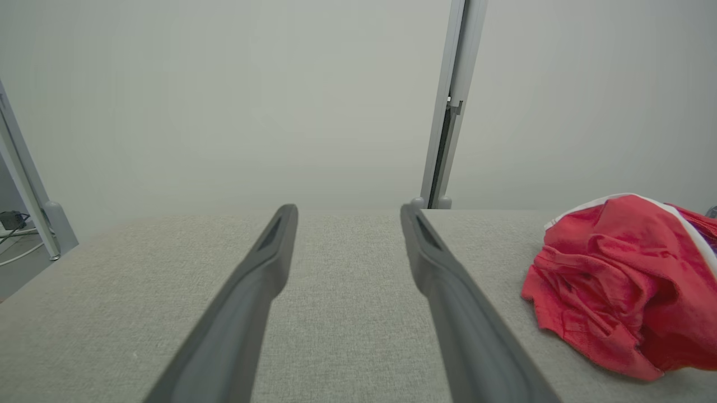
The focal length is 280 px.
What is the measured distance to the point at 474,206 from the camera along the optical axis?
2.668ft

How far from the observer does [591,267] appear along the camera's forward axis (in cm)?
22.5

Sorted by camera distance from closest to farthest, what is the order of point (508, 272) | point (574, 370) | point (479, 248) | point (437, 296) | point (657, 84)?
point (437, 296) < point (574, 370) < point (508, 272) < point (479, 248) < point (657, 84)

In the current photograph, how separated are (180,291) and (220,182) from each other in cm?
49.0

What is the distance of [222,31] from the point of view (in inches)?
22.31

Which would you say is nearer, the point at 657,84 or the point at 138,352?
the point at 138,352

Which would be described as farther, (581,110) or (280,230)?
(581,110)

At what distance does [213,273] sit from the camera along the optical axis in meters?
0.299

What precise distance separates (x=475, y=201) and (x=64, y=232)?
3.889ft

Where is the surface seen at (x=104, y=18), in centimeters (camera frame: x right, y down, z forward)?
(-52.2, -36.3, 53.5)

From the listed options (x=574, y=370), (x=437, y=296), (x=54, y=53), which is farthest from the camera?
(x=54, y=53)

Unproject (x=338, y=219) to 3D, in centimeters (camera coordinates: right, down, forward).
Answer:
(-2.7, 4.0, 41.3)

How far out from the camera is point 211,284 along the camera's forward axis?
0.932 feet

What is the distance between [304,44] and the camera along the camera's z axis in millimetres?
589

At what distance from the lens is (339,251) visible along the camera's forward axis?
0.338 meters

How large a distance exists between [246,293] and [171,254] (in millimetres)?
334

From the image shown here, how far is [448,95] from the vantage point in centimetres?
68.0

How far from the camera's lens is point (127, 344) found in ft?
0.718

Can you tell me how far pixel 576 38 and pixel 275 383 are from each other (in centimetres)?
88.5

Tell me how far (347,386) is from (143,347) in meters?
0.171

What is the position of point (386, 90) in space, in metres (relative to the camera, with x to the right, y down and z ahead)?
(0.072, -0.242, 0.644)

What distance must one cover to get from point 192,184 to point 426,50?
66.5cm

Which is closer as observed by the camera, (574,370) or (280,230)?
(280,230)
